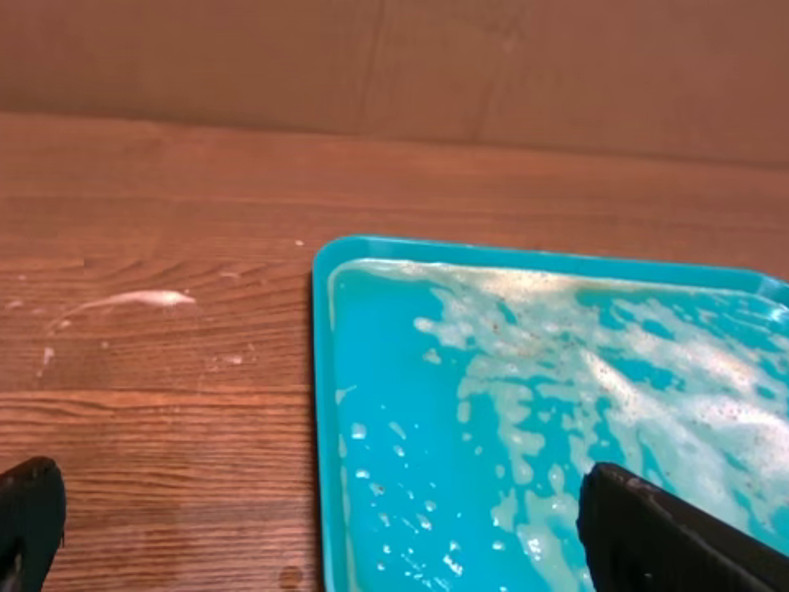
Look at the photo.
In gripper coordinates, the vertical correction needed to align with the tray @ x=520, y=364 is 118 mm down.
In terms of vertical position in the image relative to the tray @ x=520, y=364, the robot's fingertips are further down.
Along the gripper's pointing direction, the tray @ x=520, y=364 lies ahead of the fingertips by 220 mm.
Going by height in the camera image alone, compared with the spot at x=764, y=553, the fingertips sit higher.
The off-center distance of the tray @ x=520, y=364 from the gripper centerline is 128 mm to the right.
